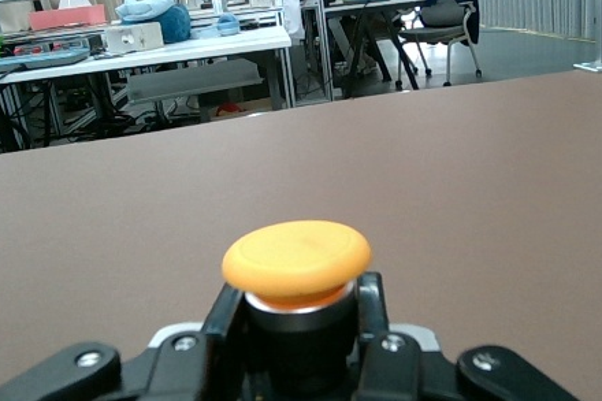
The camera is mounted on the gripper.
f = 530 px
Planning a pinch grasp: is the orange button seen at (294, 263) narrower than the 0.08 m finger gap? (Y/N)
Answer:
Y.
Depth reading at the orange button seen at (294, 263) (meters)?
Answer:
The orange button seen at (294, 263) sits about 0.118 m away.
